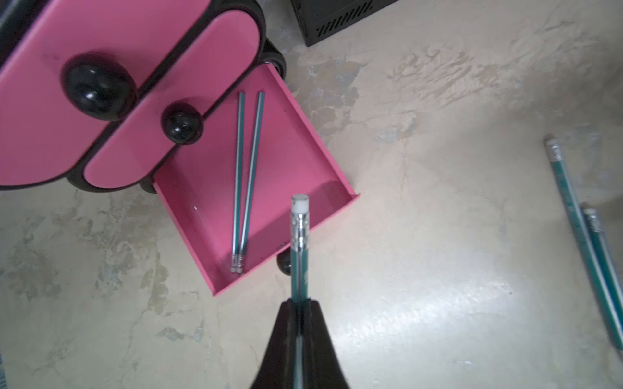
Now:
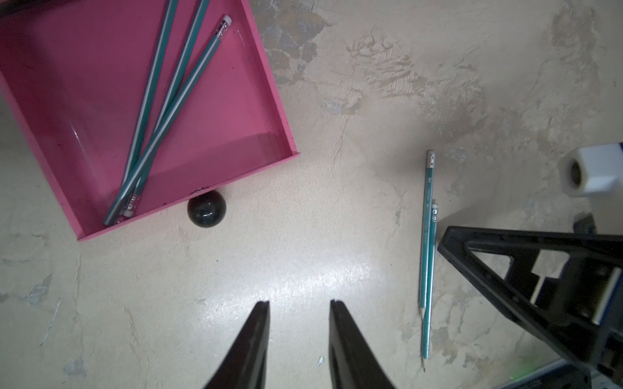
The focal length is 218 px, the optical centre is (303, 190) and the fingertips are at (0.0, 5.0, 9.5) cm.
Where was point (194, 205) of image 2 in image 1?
[281, 258]
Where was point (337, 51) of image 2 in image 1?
[378, 83]
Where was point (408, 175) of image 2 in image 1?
[503, 180]
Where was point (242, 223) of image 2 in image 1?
[324, 265]
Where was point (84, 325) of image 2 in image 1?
[226, 358]
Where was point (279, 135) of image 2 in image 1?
[338, 181]
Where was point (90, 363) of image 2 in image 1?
[234, 387]
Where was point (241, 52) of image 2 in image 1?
[293, 123]
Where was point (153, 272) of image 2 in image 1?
[263, 314]
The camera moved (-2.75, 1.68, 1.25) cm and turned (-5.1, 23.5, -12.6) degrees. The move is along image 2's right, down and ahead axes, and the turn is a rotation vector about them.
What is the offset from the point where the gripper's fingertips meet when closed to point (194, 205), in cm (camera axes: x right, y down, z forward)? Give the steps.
Same point in image 1: (281, 258)
Lens distortion: small
Without the rotation = (281, 258) rotated by (5.1, -23.5, 12.6) degrees = (168, 228)
Disparity in x = 168 − 194 = -26 px
Pixels from centre = 168 − 303 = -135 px
Depth = (focal length × move right − pixels from centre × move ahead) ÷ disparity = (218 × (-2.75) − (-135) × 1.25) ÷ (-26) = (-599.5 − (-168.75)) ÷ (-26) = -430.75 ÷ (-26) = 16.6 cm
Right of the camera = (x − centre x) × depth ÷ focal length = (194 − 303) × 16.6 ÷ 218 = -8.3 cm
Down from the camera = (y − centre y) × depth ÷ focal length = (205 − 190) × 16.6 ÷ 218 = 1.1 cm
Offset = (right, down, depth) − fingertips = (-8.3, 1.1, 16.6) − (0.0, 5.0, 9.5) = (-8.3, -3.9, 7.1) cm
Between the fingers? no
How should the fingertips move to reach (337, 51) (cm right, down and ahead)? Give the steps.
Same point in image 1: (378, 83)
Lens distortion: small
Without the rotation = (378, 83) rotated by (5.1, -23.5, 12.6) degrees = (310, 76)
Disparity in x = 310 − 337 = -27 px
Pixels from centre = 310 − 303 = 7 px
Depth = (focal length × move right − pixels from centre × move ahead) ÷ disparity = (218 × (-2.75) − 7 × 1.25) ÷ (-27) = (-599.5 − 8.75) ÷ (-27) = -608.25 ÷ (-27) = 22.5 cm
Right of the camera ≈ 3.5 cm
Down from the camera ≈ -13.4 cm
Offset = (right, down, depth) − fingertips = (3.5, -13.4, 22.5) − (0.0, 5.0, 9.5) = (3.5, -18.4, 13.0) cm
Between the fingers? no
